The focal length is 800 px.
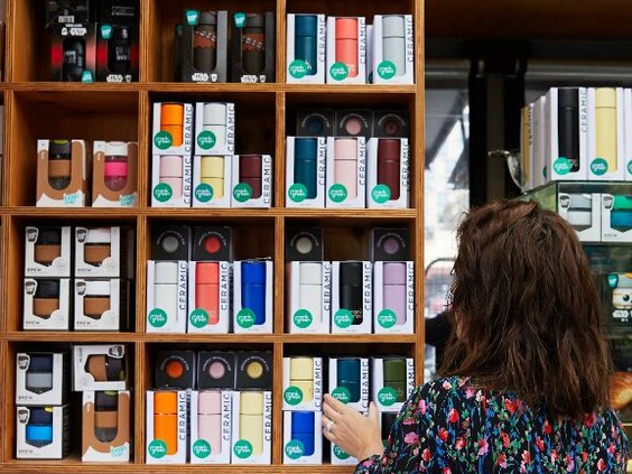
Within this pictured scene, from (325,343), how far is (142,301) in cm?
55

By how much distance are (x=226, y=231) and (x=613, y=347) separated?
47.2 inches

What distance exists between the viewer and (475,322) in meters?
1.27

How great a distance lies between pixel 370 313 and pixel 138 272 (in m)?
0.66

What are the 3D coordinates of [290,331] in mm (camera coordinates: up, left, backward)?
(-268, 72, -2262)

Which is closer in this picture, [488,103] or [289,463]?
[289,463]

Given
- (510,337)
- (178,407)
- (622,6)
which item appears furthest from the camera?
(622,6)

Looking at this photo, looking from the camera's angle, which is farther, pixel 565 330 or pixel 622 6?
pixel 622 6

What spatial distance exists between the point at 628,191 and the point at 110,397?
1.58 m

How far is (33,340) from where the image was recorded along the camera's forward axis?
2.21 meters

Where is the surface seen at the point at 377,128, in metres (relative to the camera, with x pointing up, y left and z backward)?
(0.33, -0.18, -2.43)

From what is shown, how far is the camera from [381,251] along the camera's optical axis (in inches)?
91.9

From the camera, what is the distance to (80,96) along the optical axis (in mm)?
2381

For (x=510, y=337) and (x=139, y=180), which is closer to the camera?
(x=510, y=337)

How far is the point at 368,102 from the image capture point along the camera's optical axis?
2436 millimetres

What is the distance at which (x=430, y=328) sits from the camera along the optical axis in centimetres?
384

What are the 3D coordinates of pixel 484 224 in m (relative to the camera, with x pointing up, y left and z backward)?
(0.02, -0.27, -1.30)

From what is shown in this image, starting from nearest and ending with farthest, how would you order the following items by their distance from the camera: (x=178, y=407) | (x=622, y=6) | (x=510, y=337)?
(x=510, y=337) → (x=178, y=407) → (x=622, y=6)

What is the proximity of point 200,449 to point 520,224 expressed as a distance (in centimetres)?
131

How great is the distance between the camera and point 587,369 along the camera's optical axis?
1226 millimetres

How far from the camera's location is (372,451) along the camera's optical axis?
4.87 ft

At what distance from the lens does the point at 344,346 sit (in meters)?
2.44

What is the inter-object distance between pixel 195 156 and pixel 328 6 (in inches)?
28.7
